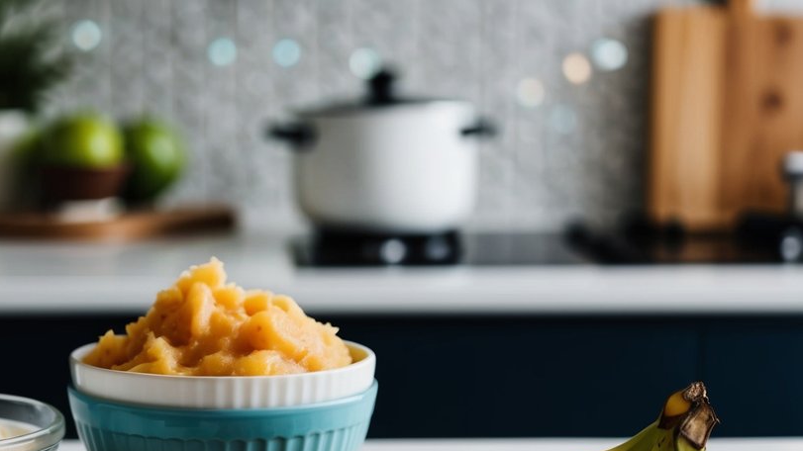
Between the small white bowl near (223,385) and the surface at (343,442), the distance is 79 millimeters.
Measured from the camera, the small white bowl near (223,385) is 1107 millimeters away.
The Euclidean distance from the surface at (165,338) to the surface at (128,388) measures 36 millimeters.
The distance from the camera to the surface at (123,399) is 1127 millimeters.
